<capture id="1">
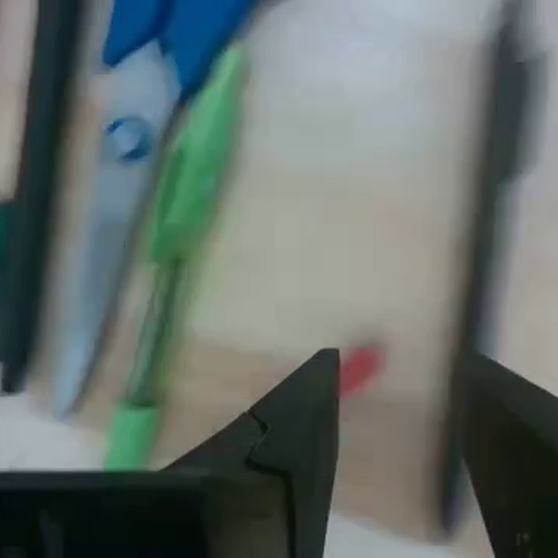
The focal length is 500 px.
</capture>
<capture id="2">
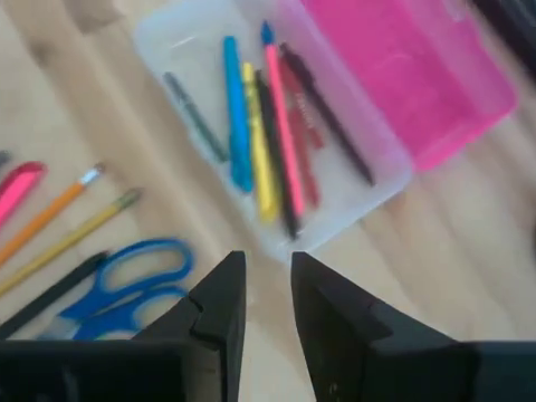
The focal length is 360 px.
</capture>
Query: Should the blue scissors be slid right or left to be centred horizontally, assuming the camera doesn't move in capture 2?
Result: right
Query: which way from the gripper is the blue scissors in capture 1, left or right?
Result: left
